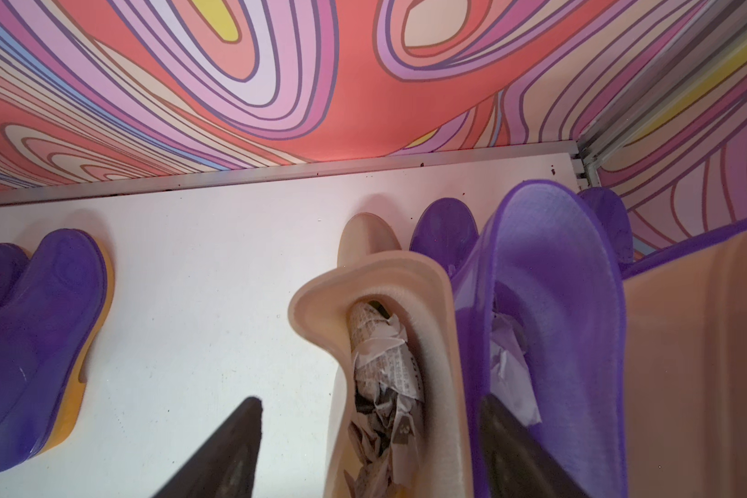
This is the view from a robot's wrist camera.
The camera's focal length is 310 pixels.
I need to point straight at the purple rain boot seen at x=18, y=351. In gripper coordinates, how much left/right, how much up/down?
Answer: Left 360 millimetres, down 146 millimetres
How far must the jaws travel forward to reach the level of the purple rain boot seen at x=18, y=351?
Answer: 164 millimetres
